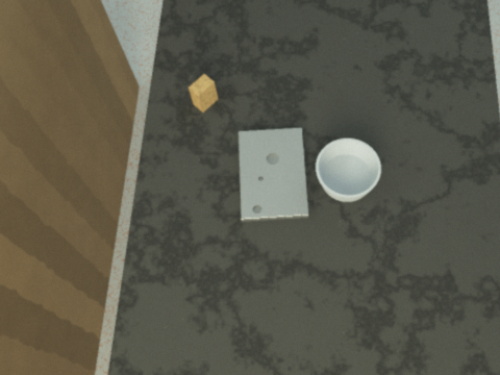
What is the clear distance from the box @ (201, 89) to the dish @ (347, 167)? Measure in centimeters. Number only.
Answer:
19.0
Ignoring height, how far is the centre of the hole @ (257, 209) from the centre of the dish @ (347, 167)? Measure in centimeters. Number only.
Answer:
13.9
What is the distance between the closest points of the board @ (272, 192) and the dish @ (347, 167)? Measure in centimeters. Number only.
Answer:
1.9
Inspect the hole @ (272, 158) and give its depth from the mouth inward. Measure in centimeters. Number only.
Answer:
0.8
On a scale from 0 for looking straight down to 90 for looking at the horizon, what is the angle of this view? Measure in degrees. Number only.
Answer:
23
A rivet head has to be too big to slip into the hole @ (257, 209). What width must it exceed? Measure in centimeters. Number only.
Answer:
1.3
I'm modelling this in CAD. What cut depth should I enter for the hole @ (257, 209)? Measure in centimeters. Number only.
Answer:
0.8
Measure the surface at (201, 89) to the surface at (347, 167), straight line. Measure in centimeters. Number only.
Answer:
24.2
